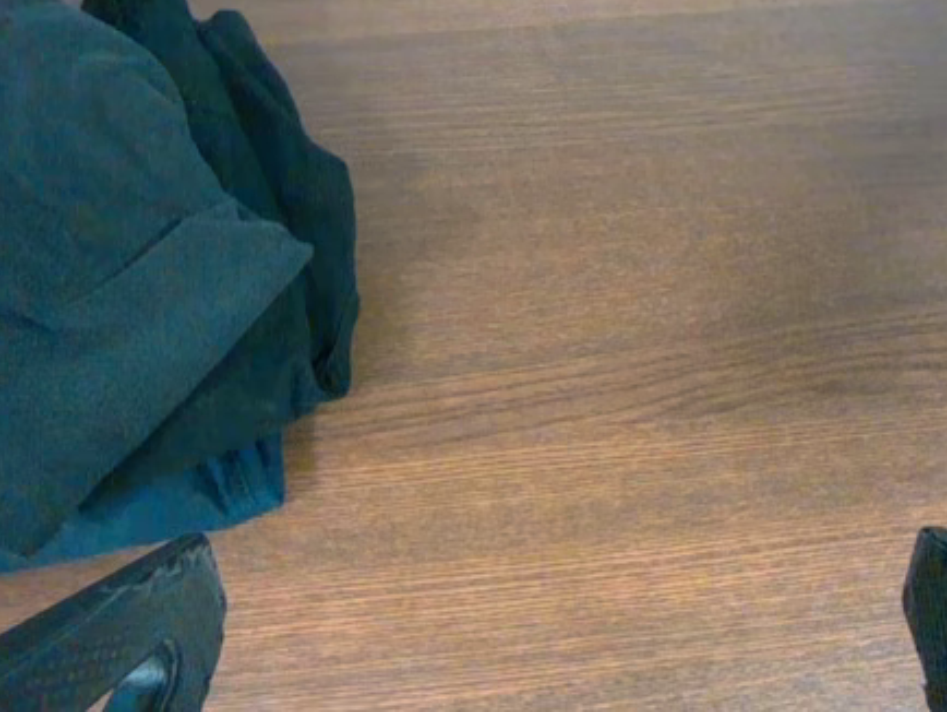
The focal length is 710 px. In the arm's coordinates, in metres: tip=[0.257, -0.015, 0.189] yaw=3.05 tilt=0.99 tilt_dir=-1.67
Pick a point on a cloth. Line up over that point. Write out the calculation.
Cloth: at (79, 274)
Where the gripper would land: (563, 675)
Offset right in the image: about -0.177 m
Offset up in the image: about 0.124 m
Image right, in the arm's axes = (cos(yaw), sin(yaw)) = (cos(3.05), sin(3.05)) = (-0.996, 0.091)
Image up, in the arm's axes = (-sin(yaw), cos(yaw)) = (-0.091, -0.996)
Move = offset right * image right + offset up * image up = -0.177 * (-0.996, 0.091) + 0.124 * (-0.091, -0.996) = (0.165, -0.140) m
New position = tip + move = (0.257, -0.015) + (0.165, -0.140) = (0.422, -0.155) m
Distance to move = sqrt(0.165^2 + (-0.140)^2) = 0.216 m
Already lined up (within 0.02 m)? 0.216 >= 0.02, so no
